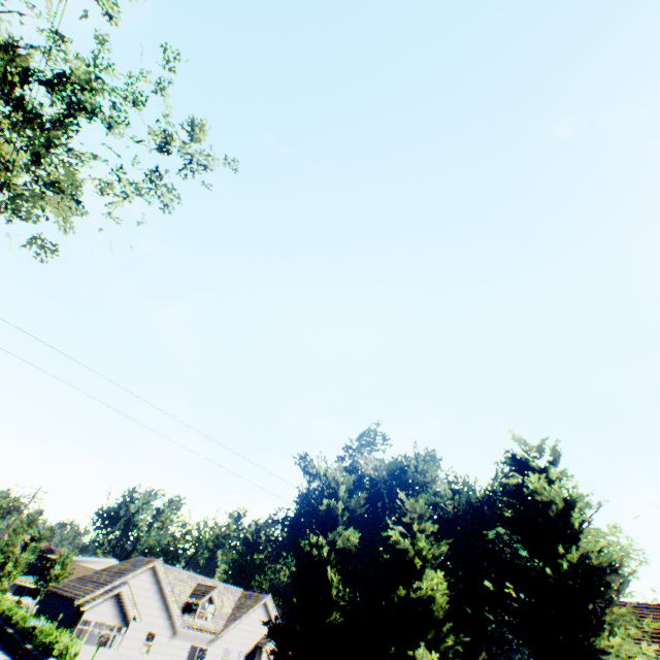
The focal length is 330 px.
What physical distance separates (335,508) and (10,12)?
66.4ft

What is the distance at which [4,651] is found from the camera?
2325 cm

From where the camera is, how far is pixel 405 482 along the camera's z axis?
17438 mm

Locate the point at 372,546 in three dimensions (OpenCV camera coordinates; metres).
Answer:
(2.21, 11.18, 17.08)

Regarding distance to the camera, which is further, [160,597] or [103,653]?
[160,597]

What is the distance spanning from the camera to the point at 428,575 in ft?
36.8

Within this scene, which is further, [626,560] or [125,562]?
[125,562]

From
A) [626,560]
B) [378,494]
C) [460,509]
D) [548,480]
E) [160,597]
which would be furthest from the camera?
[160,597]

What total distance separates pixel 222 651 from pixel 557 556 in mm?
42095

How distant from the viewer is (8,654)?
2273 cm

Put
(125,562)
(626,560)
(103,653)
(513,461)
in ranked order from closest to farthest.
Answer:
(626,560) < (513,461) < (103,653) < (125,562)

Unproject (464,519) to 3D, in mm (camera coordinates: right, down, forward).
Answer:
(5719, 8042, 14023)

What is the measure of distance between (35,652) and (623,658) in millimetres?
32150

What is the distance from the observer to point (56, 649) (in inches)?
802

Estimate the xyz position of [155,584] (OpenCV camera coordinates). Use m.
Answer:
(-17.21, 25.04, 32.50)

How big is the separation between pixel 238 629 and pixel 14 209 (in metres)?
45.1

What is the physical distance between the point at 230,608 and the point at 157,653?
9.58 metres

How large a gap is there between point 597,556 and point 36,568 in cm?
9057

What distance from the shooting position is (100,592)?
29.1m

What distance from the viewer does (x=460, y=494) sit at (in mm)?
15570

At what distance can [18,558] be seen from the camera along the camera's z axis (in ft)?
147

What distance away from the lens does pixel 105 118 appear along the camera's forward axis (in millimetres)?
11266
